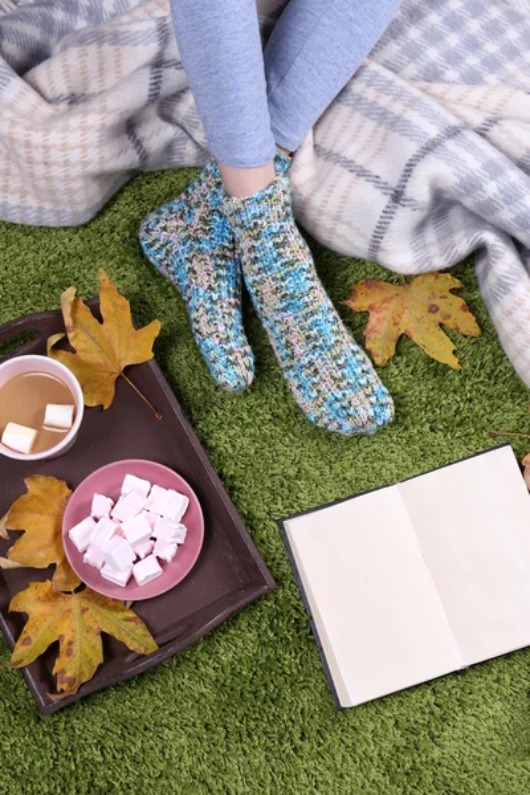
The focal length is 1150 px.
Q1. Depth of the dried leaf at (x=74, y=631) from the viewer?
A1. 104.0 centimeters

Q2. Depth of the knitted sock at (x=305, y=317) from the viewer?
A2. 108.0 centimeters

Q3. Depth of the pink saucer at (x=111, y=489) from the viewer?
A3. 107.3 centimeters

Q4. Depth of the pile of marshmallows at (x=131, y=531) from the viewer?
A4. 103.8 centimeters

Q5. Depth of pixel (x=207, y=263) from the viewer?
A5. 109.5 centimeters

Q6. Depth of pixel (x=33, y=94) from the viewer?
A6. 109.2 centimeters

